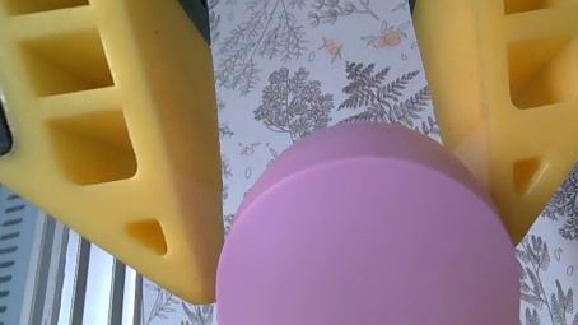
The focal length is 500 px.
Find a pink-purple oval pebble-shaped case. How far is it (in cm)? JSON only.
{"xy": [369, 292], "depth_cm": 6.3}
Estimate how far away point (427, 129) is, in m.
0.322
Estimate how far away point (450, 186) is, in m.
0.060
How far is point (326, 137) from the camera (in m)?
0.069
